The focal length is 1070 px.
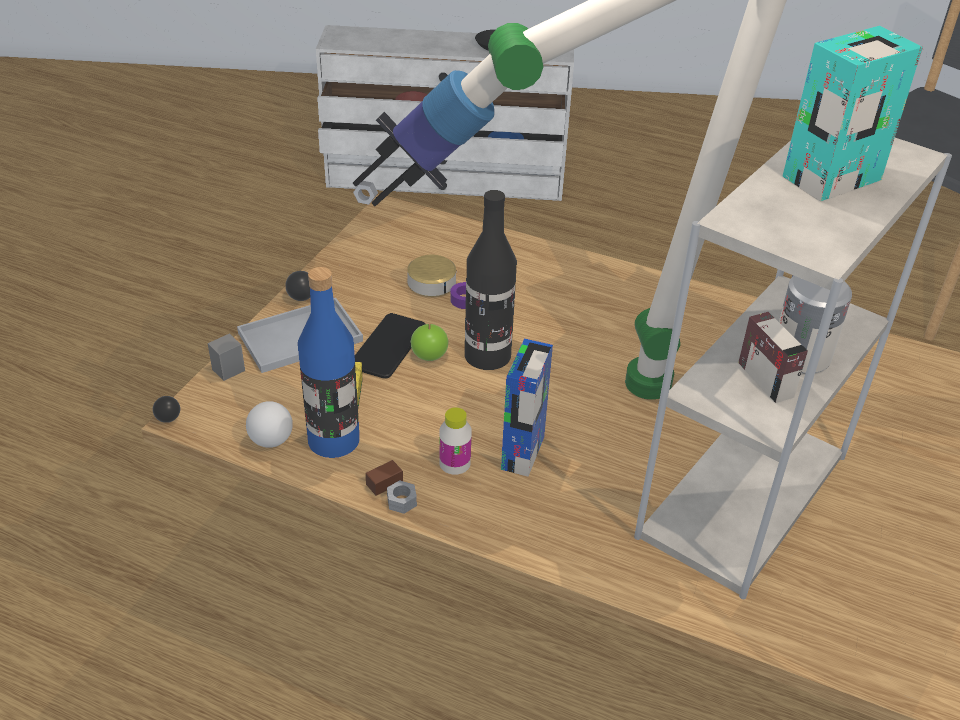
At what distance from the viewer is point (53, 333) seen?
9.210 ft

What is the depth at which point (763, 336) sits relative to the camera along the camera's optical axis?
4.182 ft

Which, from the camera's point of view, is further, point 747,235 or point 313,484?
point 313,484

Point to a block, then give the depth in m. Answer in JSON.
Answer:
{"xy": [383, 477], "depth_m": 1.495}

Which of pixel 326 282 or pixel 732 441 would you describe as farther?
pixel 732 441

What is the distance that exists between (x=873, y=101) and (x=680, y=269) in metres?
0.45

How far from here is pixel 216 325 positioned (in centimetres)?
285.1

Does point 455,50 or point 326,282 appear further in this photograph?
point 455,50

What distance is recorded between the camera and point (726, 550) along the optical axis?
4.683ft

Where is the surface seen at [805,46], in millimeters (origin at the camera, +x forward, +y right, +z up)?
(3812, 1155, 1112)

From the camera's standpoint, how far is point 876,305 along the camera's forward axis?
3.00 m

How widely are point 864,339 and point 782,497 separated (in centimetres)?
25.9

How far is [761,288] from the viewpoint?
304.6cm

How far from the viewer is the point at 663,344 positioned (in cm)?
160.3

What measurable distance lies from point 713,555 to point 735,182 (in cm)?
228.6

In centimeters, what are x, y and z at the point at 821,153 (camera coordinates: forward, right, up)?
(114.6, 36.4, 22.0)

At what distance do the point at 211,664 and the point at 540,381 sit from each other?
1021 mm

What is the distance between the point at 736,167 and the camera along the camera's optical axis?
3558 millimetres

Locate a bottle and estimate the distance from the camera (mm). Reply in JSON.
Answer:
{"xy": [328, 373], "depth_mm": 1452}
